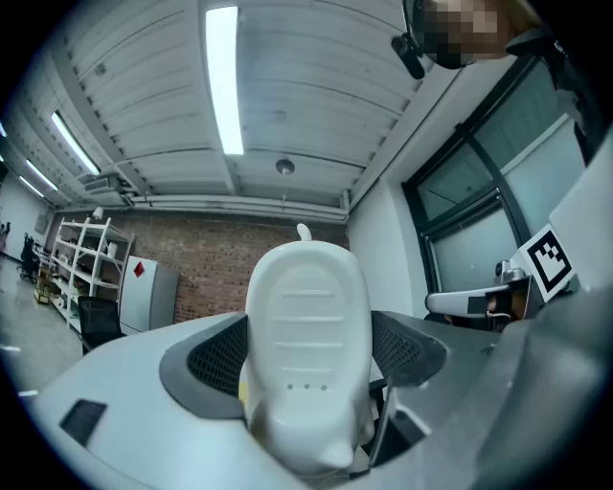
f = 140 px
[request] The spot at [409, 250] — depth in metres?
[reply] 1.21
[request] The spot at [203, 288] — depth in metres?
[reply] 1.65
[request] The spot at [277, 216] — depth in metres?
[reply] 2.23
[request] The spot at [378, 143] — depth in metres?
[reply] 1.34
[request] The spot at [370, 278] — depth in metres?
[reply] 1.71
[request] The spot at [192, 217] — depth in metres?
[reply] 1.92
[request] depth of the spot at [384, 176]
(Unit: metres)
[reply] 1.52
